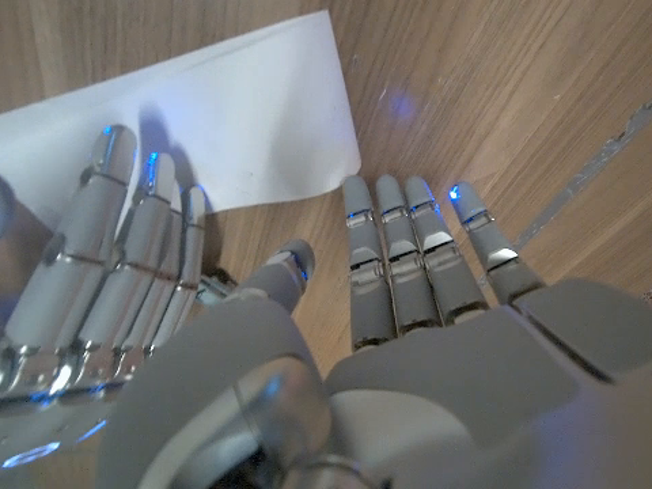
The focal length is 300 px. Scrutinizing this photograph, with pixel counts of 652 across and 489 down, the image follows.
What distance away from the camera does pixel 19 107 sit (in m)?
0.183

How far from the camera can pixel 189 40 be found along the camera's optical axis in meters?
0.165

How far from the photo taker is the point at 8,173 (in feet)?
0.676

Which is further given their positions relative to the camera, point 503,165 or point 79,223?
point 503,165

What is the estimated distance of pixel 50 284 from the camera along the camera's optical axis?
14.5cm

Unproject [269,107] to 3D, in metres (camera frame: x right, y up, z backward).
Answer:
(-0.032, 0.074, -0.187)

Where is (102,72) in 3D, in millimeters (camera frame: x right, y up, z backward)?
(-114, 81, -173)

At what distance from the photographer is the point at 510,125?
0.664ft

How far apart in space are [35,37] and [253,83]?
0.321 feet

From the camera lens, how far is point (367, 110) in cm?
19.2

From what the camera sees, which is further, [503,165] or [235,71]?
[503,165]

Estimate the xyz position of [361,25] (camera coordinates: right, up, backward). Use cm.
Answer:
(2.0, 10.7, -16.3)

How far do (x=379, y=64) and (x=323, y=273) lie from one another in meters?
0.167

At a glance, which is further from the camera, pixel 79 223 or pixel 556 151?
pixel 556 151

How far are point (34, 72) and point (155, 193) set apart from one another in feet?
0.242

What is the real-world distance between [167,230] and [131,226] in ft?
0.058

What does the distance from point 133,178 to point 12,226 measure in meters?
0.094

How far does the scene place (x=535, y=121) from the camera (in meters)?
0.201

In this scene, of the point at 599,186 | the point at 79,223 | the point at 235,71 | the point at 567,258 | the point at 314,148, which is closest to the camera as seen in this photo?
the point at 79,223

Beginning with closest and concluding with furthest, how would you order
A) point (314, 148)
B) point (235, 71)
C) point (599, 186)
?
1. point (235, 71)
2. point (314, 148)
3. point (599, 186)

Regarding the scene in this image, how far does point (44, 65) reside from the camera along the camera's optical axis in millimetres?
171

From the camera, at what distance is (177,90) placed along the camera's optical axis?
0.588 ft

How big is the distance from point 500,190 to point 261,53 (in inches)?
7.85
